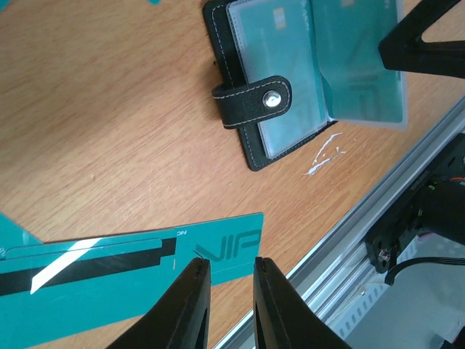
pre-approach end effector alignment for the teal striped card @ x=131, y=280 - Left 6.1 centimetres and down 6.1 centimetres
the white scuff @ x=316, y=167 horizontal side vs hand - Right
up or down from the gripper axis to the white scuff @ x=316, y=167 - Down
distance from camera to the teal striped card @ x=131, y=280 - 17.1 centimetres
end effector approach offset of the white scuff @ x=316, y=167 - 14.0 centimetres
